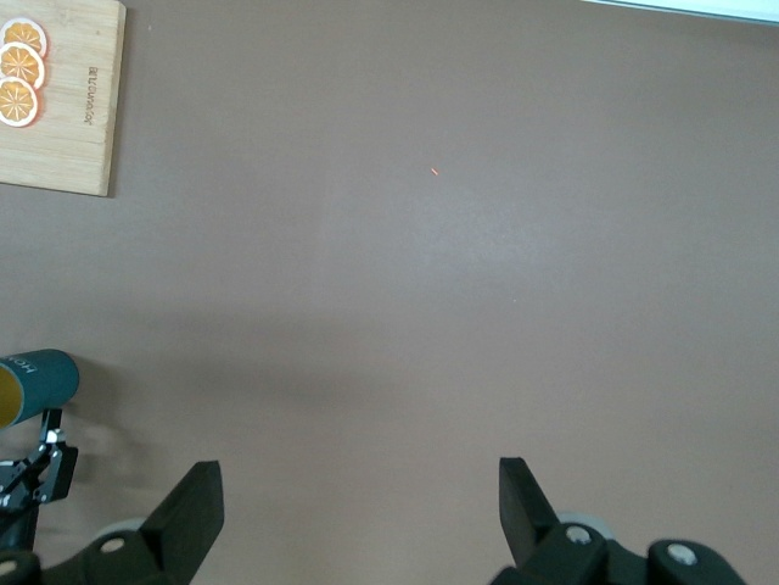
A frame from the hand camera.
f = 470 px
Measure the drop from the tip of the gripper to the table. 0.439 metres
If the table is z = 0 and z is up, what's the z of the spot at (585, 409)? 0.000 metres
